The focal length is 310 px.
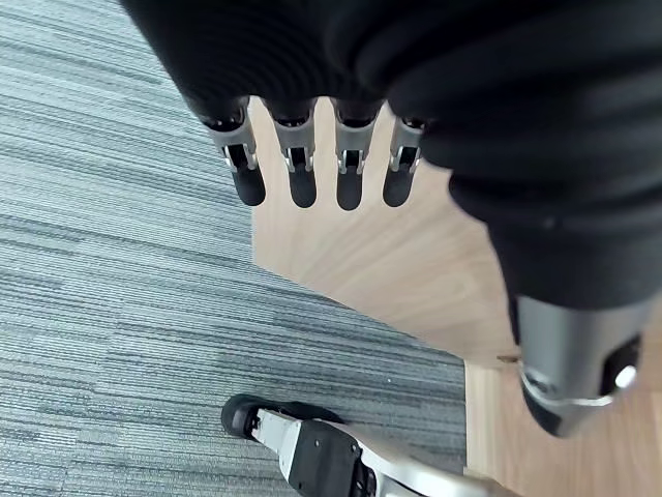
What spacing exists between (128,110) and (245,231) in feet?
1.090

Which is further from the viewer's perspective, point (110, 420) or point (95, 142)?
point (95, 142)

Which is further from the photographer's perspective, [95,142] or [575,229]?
[95,142]

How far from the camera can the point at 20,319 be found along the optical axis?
461 mm

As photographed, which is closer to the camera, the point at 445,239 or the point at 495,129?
the point at 495,129

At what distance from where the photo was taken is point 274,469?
483mm

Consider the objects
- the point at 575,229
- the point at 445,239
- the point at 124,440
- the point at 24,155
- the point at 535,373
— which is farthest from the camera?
the point at 24,155

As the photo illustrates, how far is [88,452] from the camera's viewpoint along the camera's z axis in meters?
0.435

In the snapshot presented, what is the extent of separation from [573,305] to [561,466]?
0.664 metres

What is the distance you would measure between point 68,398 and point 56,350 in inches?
2.83

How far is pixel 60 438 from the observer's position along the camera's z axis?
0.431 metres

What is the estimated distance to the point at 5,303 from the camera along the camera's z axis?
0.462 m

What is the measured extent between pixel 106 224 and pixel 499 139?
0.646 m

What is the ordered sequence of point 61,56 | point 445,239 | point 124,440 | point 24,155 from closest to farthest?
1. point 445,239
2. point 124,440
3. point 24,155
4. point 61,56

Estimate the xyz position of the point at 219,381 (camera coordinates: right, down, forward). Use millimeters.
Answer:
(-193, 197, 501)

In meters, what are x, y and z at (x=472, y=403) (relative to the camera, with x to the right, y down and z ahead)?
(0.240, 0.266, 0.575)

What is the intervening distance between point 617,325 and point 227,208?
0.616 m

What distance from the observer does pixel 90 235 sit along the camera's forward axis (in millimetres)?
520

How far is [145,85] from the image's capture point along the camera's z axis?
2.097 ft

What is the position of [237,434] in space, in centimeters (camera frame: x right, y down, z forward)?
(-15.2, 26.0, 46.4)

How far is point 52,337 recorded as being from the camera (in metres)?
0.465

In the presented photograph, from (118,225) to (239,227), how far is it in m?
0.196

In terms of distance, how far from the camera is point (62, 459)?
42.5 cm
